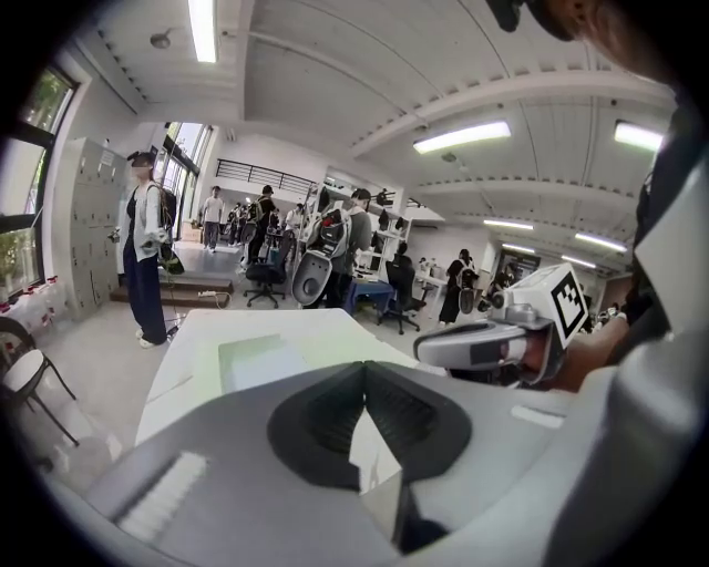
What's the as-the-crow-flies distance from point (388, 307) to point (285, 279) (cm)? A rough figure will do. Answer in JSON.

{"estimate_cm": 163}

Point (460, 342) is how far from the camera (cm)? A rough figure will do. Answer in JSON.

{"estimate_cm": 13}

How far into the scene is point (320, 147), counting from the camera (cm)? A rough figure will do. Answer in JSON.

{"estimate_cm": 241}

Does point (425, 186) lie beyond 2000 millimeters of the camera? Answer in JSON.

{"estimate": true}

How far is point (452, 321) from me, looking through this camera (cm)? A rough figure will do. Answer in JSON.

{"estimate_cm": 291}

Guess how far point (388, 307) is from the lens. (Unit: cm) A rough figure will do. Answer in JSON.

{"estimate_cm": 250}

